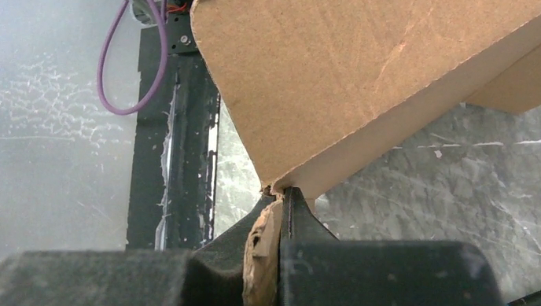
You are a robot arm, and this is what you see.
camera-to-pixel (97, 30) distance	529 mm
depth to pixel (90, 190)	477 mm
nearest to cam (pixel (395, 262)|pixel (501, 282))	Pixel (395, 262)
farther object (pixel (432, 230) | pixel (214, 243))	Pixel (432, 230)
